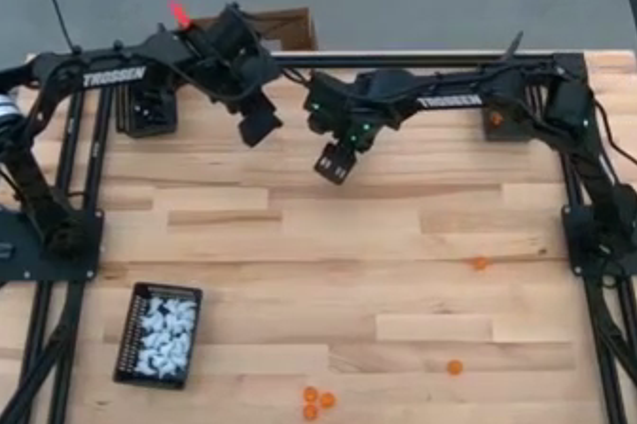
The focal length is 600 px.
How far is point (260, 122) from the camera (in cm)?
93.2
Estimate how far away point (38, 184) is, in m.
0.829
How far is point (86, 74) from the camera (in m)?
0.738
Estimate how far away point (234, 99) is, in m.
0.961
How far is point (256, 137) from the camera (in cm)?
94.5
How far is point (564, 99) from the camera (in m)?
0.751
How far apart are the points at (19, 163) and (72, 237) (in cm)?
21.1
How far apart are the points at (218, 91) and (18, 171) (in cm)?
30.6
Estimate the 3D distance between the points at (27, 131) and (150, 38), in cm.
21.4
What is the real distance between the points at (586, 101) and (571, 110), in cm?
2.8
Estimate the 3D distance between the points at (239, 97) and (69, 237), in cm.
34.3
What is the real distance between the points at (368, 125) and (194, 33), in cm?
29.5
